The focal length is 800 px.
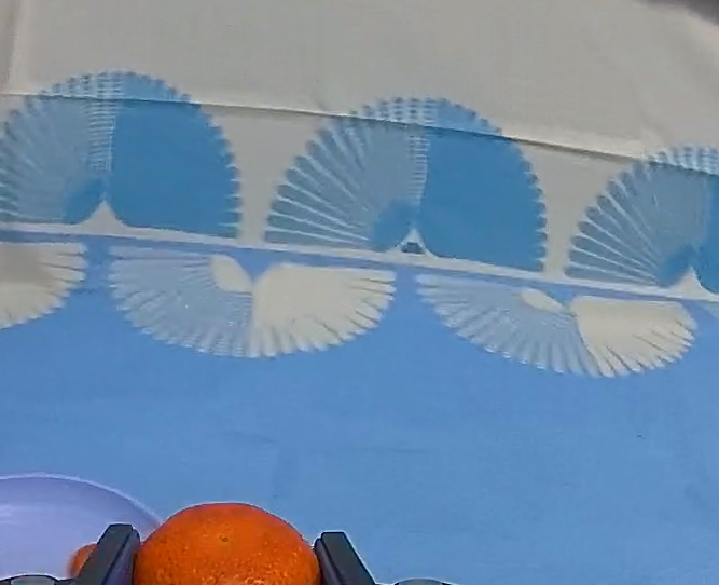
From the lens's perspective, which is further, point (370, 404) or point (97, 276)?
point (97, 276)

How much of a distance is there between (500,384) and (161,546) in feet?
1.801

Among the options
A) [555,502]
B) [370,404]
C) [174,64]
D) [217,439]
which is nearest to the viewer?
[555,502]

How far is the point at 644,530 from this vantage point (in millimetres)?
494

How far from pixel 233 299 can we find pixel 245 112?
0.182 meters

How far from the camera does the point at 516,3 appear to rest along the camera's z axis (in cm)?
74.5

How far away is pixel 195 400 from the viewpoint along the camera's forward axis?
0.606 m

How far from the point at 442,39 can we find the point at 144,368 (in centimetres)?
41.6

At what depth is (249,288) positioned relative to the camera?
758 mm

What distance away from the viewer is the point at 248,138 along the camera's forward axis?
76.9 centimetres

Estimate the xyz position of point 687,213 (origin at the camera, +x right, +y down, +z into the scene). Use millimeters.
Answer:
(343, -86, 792)

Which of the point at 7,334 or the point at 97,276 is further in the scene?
the point at 97,276

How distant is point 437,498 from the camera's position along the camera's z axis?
1.704 feet

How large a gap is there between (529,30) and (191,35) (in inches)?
12.91

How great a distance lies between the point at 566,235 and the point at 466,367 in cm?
21.4

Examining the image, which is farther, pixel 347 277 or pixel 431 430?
pixel 347 277

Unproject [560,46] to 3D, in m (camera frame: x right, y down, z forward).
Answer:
(0.202, -0.241, 0.755)

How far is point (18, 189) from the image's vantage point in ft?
2.468

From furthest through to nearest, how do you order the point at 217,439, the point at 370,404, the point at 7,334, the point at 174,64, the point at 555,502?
the point at 174,64
the point at 7,334
the point at 370,404
the point at 217,439
the point at 555,502

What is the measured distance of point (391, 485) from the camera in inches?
20.82

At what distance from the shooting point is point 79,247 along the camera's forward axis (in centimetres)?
77.0

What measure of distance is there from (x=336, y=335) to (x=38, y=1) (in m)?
0.447

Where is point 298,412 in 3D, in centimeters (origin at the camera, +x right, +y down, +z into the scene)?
(-4.6, 9.0, 60.1)
